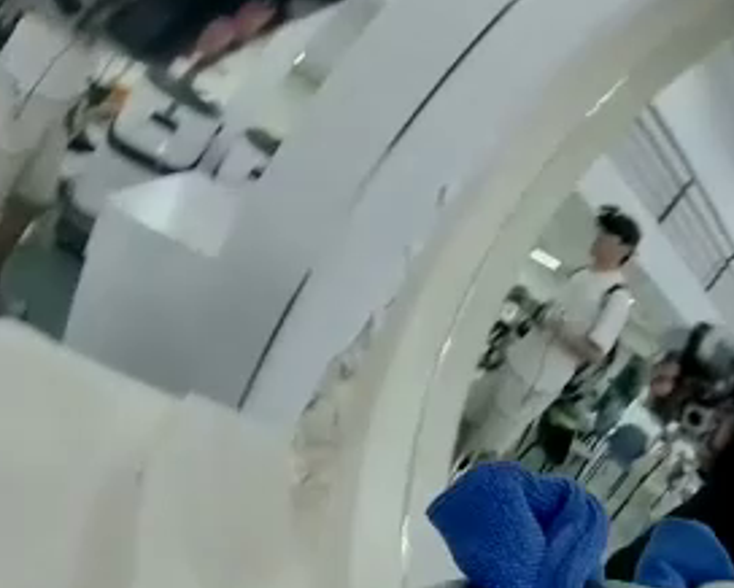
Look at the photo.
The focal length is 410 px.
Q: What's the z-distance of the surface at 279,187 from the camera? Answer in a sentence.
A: Judging by eye, the surface at 279,187 is 1195 millimetres from the camera.
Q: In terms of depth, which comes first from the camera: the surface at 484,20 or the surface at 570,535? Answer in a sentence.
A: Out of the surface at 484,20 and the surface at 570,535, closest to the camera is the surface at 570,535.
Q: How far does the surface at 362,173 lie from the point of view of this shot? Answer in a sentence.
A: The range from the camera to the surface at 362,173 is 1196 millimetres.
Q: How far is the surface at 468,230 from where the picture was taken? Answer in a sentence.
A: The range from the camera to the surface at 468,230 is 308 millimetres.
